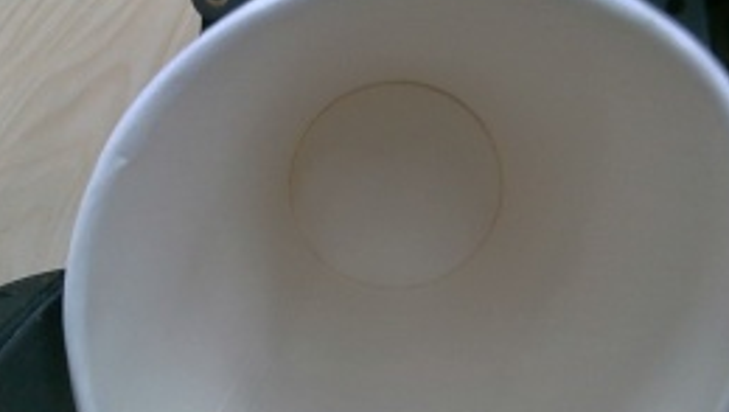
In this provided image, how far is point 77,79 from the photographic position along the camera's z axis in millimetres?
284

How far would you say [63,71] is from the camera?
285 millimetres

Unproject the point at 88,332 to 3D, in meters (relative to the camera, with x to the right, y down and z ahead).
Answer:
(-0.034, 0.015, 0.071)

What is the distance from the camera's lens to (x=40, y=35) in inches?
11.60

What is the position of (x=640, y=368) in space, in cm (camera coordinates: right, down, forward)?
(3.6, 2.1, 8.2)

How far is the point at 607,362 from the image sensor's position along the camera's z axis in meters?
0.088

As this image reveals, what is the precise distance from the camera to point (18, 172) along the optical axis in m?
0.242

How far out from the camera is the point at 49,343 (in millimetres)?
74

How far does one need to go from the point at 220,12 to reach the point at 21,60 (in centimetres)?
21.4

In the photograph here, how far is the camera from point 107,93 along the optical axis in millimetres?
284

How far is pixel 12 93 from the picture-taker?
26.7 centimetres

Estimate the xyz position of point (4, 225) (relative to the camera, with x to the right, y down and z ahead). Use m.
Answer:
(-0.141, 0.007, 0.225)

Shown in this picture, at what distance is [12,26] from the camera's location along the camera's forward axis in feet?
0.960
